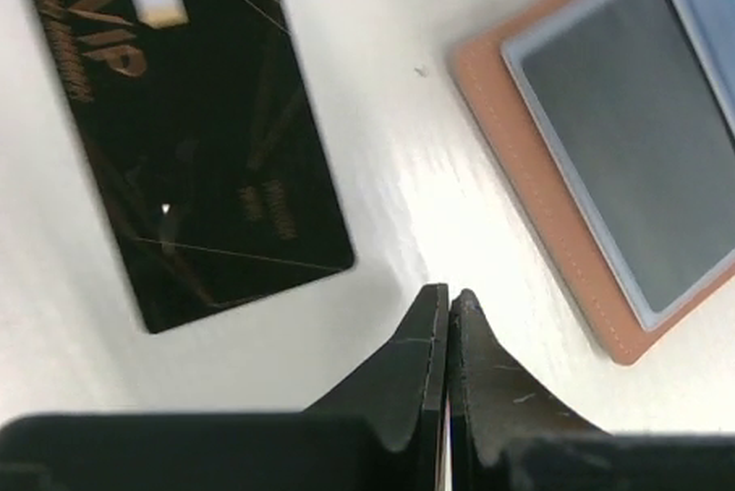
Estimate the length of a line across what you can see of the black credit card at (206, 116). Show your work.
Actual span ≈ 5.2 cm
Opposite edges: (86, 155), (304, 86)
Apparent span = √((304 − 86)² + (155 − 86)²) = 229 px
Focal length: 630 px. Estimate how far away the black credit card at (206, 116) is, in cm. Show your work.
Depth = focal length × actual span / apparent span = 630 × 5.2 / 229 = 14.3 cm
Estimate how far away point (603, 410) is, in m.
0.19
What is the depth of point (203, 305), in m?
0.15
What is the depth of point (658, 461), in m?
0.03
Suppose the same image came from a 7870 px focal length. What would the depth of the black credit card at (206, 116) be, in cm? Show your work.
Depth = focal length × actual span / apparent span = 7870 × 5.2 / 229 = 178.7 cm
